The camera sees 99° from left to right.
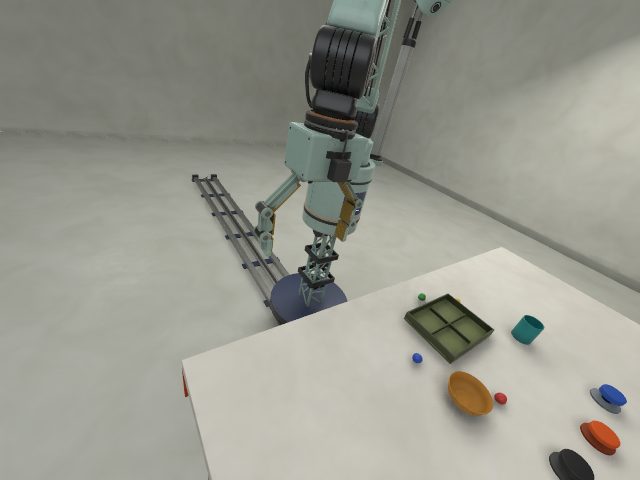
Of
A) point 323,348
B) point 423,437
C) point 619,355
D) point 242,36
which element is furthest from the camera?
point 242,36

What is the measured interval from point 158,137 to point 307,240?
3.46 metres

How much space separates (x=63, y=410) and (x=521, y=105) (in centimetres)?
566.9

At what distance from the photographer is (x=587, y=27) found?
3.38m

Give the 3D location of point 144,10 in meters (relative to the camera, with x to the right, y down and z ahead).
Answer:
(-2.318, -3.031, 3.635)

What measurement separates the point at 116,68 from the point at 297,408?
4995 millimetres

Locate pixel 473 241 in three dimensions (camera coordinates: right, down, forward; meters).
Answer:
(1.994, 0.019, 3.575)

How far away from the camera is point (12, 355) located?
1353 mm

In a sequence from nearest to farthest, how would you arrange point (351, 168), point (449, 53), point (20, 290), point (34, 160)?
point (351, 168) < point (20, 290) < point (34, 160) < point (449, 53)

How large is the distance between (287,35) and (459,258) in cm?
456.0

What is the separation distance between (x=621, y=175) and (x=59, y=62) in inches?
279.43

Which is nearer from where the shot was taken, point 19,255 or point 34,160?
point 19,255

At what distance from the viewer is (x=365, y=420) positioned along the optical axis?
0.67m

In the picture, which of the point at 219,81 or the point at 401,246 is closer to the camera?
the point at 401,246

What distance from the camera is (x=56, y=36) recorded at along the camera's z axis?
132.01 inches

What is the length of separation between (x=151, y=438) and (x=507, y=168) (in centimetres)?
520.1

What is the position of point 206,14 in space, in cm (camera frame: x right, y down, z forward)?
(-164.6, -327.0, 399.1)

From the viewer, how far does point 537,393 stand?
83.6cm

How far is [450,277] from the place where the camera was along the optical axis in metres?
1.29

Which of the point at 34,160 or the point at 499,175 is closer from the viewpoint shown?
the point at 34,160

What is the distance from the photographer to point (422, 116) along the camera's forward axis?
535.9 cm

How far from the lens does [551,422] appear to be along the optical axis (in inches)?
30.09

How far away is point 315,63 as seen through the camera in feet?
1.30
